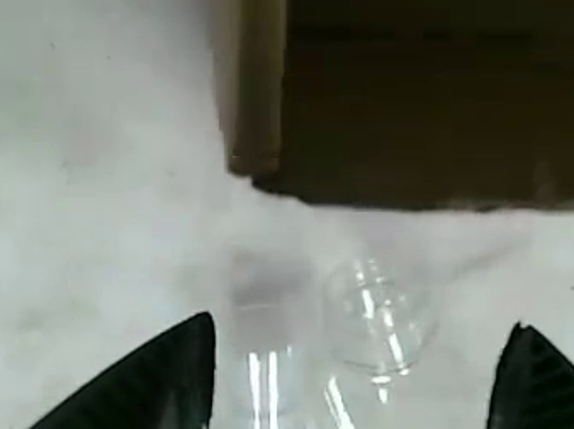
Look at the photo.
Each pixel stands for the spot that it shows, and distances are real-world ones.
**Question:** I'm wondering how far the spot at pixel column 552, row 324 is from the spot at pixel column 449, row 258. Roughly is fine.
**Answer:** 30 millimetres

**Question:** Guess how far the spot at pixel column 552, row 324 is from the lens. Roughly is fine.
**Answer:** 165 millimetres

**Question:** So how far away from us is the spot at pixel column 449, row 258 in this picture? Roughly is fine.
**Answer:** 155 millimetres

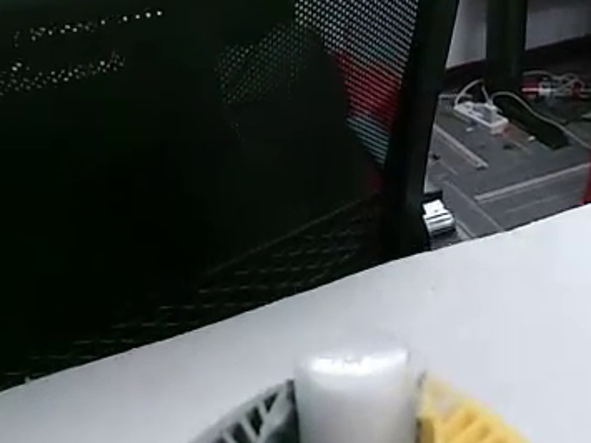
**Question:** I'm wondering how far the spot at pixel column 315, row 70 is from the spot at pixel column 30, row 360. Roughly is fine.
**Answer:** 308 millimetres

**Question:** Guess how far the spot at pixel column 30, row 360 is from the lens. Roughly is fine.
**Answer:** 591 millimetres

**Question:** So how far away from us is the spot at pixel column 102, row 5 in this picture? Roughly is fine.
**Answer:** 374 millimetres

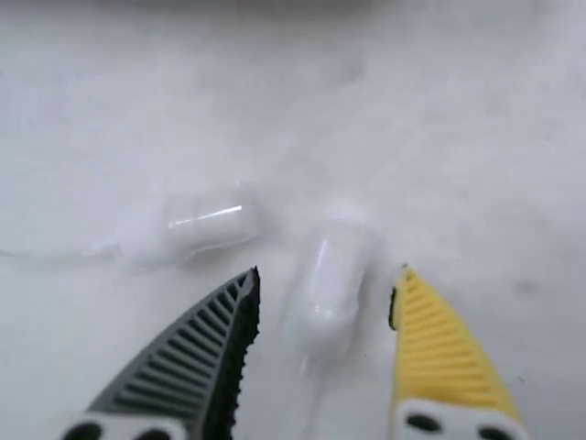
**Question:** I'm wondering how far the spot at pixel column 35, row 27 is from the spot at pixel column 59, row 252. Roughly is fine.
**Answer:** 88 millimetres

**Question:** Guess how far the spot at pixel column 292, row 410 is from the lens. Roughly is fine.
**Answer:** 189 millimetres

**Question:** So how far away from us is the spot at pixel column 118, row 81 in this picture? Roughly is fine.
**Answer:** 145 millimetres

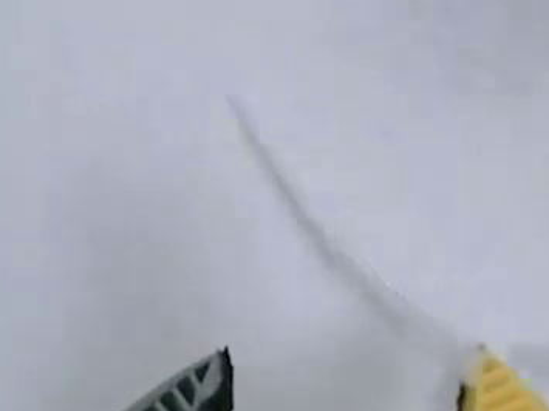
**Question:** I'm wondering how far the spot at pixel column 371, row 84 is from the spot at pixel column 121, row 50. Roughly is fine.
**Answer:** 78 millimetres

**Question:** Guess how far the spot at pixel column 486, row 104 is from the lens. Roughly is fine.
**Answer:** 160 millimetres

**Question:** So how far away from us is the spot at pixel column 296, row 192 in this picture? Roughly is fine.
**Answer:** 183 millimetres

